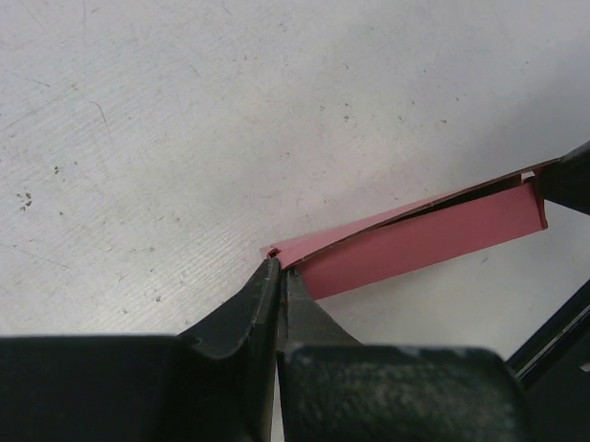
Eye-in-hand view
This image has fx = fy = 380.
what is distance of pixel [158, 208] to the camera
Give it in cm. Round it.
Estimated at 24 centimeters.
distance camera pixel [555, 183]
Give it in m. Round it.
I'd say 0.15 meters.
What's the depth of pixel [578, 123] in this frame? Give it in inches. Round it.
11 inches or so.
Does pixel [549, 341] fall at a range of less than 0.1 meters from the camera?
Nope.
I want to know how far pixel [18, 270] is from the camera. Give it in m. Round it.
Depth: 0.22 meters.
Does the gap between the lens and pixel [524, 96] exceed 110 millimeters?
Yep.
